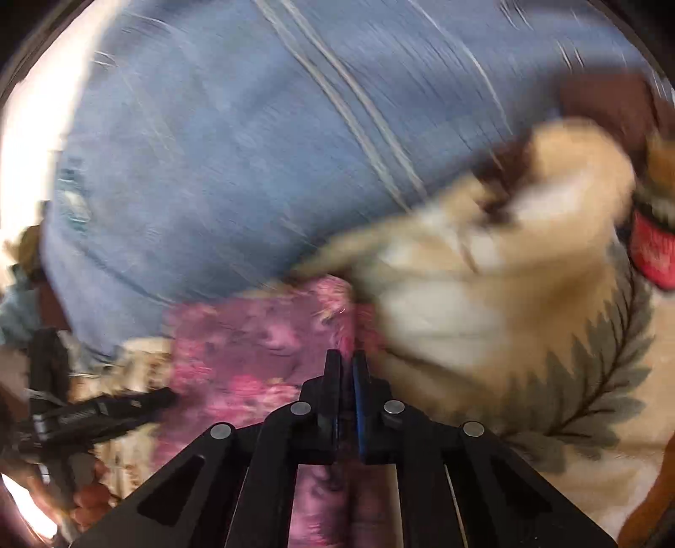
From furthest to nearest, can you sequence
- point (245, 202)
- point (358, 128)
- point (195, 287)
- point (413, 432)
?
point (195, 287), point (245, 202), point (358, 128), point (413, 432)

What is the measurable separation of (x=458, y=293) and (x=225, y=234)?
184 millimetres

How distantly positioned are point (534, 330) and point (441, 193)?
9.6cm

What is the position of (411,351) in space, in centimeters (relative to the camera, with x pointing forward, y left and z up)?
(13.8, -4.0, -3.6)

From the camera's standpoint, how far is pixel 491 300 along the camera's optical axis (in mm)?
118

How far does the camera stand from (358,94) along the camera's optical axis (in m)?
0.12

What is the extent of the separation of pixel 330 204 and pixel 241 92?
10.9 centimetres

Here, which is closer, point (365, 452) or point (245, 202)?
point (365, 452)

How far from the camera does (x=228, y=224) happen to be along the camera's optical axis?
19.7 cm

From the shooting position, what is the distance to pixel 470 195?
135 mm

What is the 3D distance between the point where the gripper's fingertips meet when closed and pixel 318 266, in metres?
0.08

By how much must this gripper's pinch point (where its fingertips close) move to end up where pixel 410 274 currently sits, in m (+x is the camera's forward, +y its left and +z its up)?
(0.023, -0.041, 0.044)

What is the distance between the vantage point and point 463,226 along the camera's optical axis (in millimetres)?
132

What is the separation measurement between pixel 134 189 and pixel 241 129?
156mm

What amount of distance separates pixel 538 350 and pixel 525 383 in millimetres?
17

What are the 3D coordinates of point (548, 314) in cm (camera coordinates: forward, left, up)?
(9.8, -10.4, -1.3)

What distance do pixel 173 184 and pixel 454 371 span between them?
262 mm

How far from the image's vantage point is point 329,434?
0.232 ft

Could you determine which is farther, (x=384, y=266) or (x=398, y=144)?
(x=384, y=266)

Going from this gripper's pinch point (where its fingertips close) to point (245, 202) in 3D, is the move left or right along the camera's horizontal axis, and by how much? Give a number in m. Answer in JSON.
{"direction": "left", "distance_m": 0.073}

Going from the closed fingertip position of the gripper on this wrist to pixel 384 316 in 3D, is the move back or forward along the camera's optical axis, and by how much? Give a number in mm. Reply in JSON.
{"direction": "forward", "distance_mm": 30}

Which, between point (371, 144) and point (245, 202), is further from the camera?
point (245, 202)

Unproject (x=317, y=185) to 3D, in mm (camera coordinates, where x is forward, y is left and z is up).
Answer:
(161, 15, 67)

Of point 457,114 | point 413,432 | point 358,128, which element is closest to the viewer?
point 413,432

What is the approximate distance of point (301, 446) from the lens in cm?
6.6

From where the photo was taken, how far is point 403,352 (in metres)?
0.14

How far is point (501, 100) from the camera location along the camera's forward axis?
9.9cm
